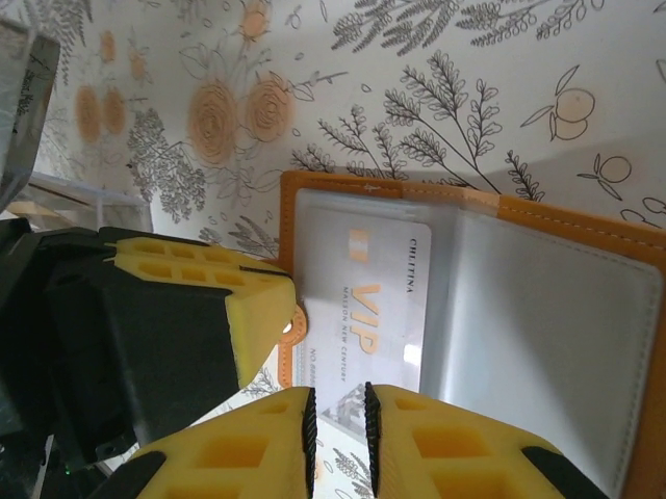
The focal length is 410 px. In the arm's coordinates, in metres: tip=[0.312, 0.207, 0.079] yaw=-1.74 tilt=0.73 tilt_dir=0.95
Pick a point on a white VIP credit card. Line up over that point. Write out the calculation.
White VIP credit card: at (361, 265)
Spot straight below the gripper: (443, 334)
Offset right in the picture ≈ -0.029 m
Offset up in the picture ≈ 0.021 m
Picture right, in the arm's axes = (cos(yaw), sin(yaw)) = (cos(-1.74), sin(-1.74)) = (-0.168, -0.986)
Picture up, in the arm's axes = (-sin(yaw), cos(yaw)) = (0.986, -0.168)
Move = offset right × picture right + offset up × picture up = -0.029 × (-0.168, -0.986) + 0.021 × (0.986, -0.168) = (0.026, 0.025) m
New position = tip + move = (0.312, 0.207) + (0.026, 0.025) = (0.338, 0.232) m
Length of the move = √(0.026² + 0.025²) = 0.036 m
Lined up to begin with (within 0.02 m)? 0.036 ≥ 0.02, so no
